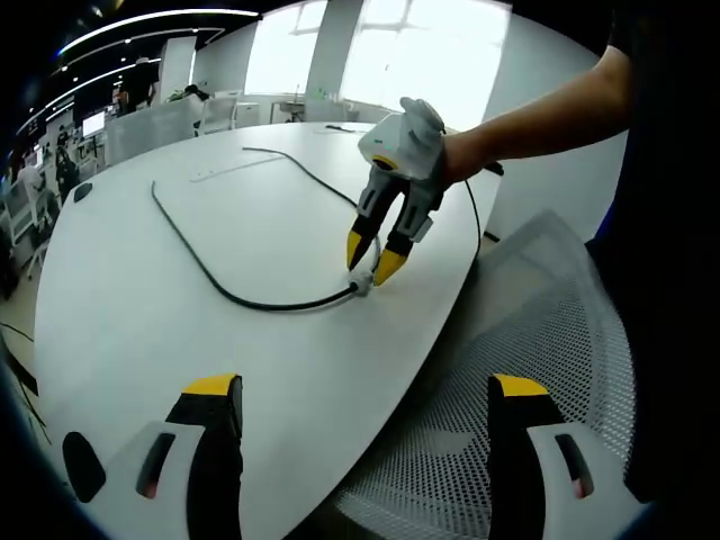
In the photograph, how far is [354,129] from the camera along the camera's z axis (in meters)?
1.31

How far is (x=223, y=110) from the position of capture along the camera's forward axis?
6.529ft

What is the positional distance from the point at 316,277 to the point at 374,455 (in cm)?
20.7

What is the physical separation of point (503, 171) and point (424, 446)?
6.387 ft

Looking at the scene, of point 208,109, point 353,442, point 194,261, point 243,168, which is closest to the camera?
point 353,442

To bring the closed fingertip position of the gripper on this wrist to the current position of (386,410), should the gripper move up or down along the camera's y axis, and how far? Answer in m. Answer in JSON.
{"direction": "down", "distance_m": 0.061}

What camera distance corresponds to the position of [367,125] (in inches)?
64.32

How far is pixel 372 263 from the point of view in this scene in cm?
32.9

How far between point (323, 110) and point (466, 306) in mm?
1952

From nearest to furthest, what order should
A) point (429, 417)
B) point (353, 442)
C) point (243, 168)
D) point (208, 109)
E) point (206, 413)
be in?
point (206, 413), point (353, 442), point (429, 417), point (243, 168), point (208, 109)

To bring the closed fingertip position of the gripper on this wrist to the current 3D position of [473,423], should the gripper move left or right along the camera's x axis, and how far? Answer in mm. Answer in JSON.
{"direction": "right", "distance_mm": 79}

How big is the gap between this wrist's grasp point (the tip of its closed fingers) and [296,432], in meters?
0.10

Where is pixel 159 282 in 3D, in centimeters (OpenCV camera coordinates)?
(-25.4, 1.3, 21.4)

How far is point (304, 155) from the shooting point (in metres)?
0.66

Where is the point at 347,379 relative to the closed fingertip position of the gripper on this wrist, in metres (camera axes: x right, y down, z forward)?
(-0.019, 0.037, 0.083)

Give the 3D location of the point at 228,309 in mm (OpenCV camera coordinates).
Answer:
(-143, 39, 221)

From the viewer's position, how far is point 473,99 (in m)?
1.75

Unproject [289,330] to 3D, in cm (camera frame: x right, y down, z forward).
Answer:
(-7.4, 5.7, 22.4)

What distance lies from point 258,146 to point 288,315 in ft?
2.36

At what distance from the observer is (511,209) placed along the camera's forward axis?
6.528 ft

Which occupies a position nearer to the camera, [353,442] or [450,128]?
[353,442]

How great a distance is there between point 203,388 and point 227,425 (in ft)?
0.08

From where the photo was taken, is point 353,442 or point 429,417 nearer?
point 353,442

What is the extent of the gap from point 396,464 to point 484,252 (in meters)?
0.38

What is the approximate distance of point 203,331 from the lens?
0.634ft

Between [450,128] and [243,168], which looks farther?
[450,128]

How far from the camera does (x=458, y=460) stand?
114 millimetres
